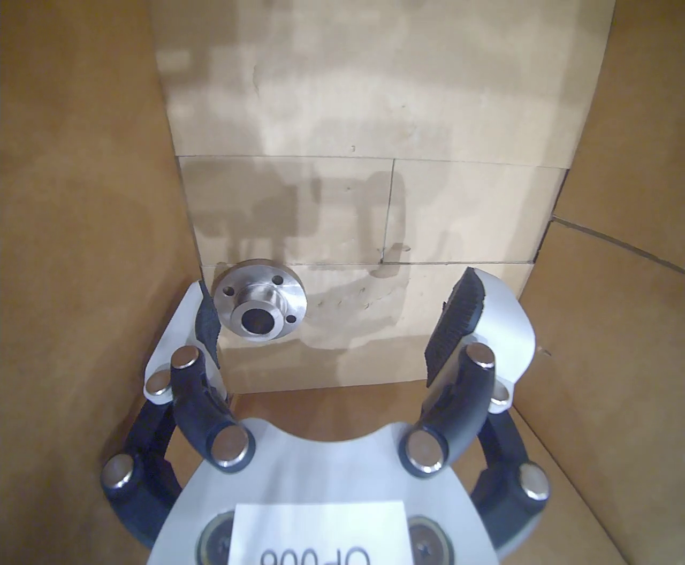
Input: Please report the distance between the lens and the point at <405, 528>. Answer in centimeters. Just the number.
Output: 4.9
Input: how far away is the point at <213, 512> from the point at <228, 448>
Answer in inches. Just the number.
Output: 0.5
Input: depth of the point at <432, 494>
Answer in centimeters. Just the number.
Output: 5.3
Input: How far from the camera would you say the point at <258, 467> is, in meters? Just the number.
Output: 0.056
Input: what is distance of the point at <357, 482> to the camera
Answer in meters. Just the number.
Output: 0.054
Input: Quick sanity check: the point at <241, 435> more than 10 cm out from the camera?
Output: No.
